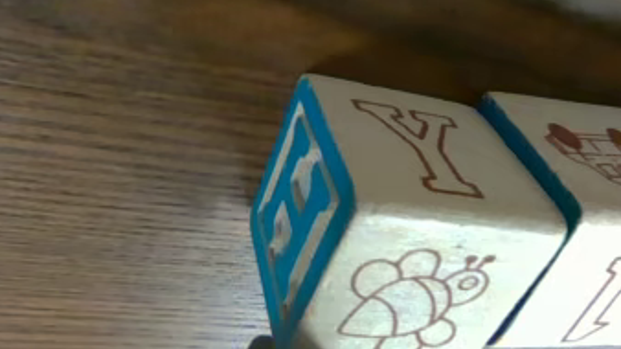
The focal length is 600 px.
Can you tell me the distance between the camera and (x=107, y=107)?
8.5cm

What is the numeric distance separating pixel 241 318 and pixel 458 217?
0.213 feet

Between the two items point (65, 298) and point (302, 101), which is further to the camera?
point (65, 298)

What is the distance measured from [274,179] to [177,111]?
0.018 meters

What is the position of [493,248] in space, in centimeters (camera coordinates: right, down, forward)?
(2.2, 0.9, 7.4)

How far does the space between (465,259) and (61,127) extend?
0.059 m

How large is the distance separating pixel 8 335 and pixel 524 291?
9.1 centimetres

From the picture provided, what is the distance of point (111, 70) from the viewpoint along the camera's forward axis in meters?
0.081

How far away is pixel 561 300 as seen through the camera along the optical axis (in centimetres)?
8.5

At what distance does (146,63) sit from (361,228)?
38 mm

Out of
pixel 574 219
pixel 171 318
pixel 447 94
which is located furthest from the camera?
pixel 171 318

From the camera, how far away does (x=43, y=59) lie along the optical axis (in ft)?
0.257

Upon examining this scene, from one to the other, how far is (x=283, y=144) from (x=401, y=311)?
30 millimetres

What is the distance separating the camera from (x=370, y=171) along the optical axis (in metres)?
0.071

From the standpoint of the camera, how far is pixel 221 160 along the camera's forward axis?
0.095 metres

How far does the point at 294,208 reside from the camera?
0.272ft

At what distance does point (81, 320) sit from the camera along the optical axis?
4.41 inches

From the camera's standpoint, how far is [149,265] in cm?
10.7

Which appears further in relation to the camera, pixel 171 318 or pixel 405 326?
pixel 171 318

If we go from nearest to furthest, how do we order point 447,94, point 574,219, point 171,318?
1. point 574,219
2. point 447,94
3. point 171,318

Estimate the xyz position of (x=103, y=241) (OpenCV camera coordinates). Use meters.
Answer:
(-0.035, 0.011, 0.101)

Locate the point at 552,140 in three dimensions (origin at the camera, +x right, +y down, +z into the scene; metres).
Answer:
(0.035, -0.005, 0.087)

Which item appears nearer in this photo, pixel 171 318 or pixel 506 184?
pixel 506 184
